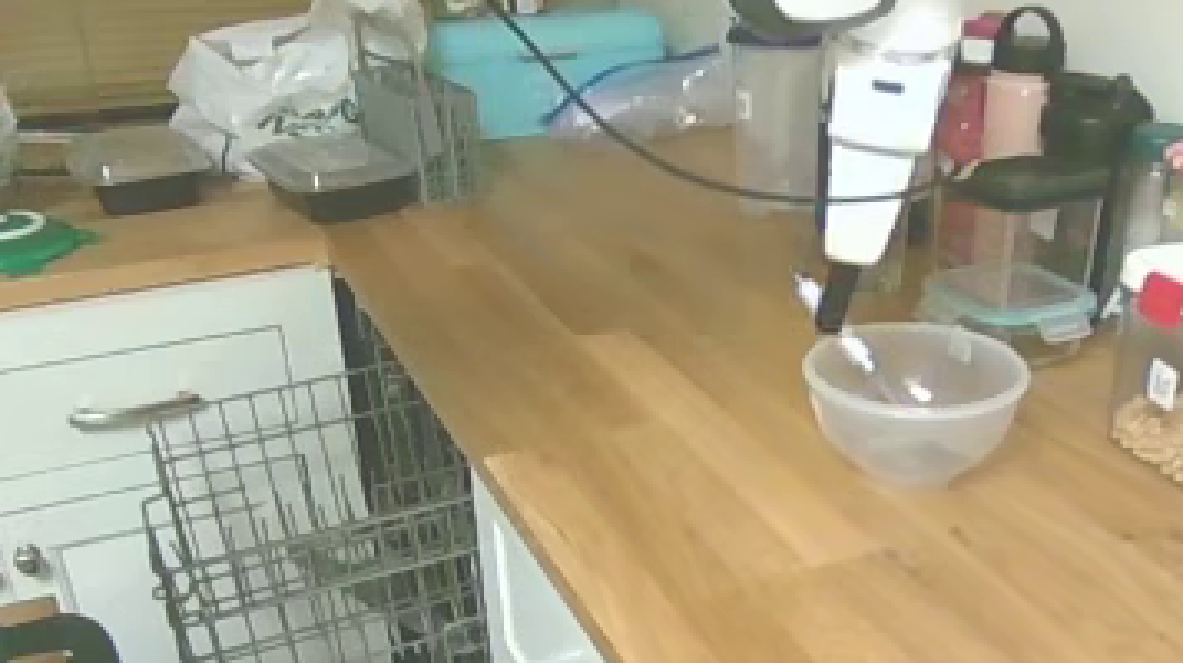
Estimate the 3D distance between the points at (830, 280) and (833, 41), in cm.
16.1
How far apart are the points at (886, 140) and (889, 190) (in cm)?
3.1
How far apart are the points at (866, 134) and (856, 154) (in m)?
0.02
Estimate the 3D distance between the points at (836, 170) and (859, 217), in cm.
3.3
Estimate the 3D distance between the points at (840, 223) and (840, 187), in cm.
2.4
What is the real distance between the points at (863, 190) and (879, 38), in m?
0.09
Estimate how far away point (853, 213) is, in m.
0.81
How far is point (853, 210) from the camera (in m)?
0.81
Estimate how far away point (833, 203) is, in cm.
80.9
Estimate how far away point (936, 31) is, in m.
0.79
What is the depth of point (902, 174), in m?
0.80
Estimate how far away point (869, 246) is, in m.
0.82
